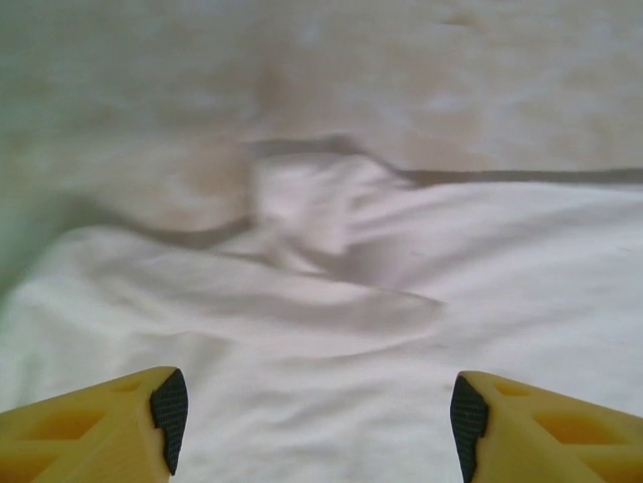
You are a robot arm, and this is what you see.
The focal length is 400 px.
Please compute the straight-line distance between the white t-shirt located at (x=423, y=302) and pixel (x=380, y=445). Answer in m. ~0.085 m.
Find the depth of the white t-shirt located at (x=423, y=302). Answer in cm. ~23.2 cm.
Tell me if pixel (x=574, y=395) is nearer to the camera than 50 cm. Yes.
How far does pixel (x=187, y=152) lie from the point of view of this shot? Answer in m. ~0.224 m.
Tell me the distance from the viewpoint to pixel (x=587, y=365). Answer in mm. ~240 mm.
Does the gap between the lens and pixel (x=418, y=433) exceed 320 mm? No.
